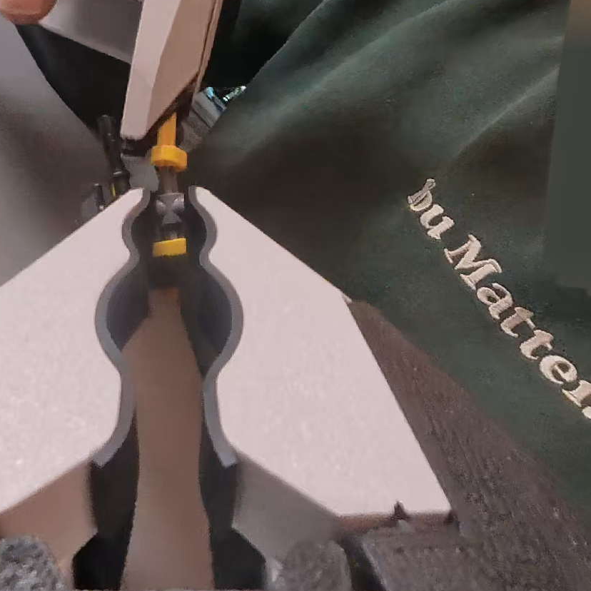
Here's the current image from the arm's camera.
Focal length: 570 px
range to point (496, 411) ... 0.272 metres
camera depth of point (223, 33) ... 0.394 metres
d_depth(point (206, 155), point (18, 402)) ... 0.287 metres
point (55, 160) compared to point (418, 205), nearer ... point (55, 160)
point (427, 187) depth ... 0.310 metres
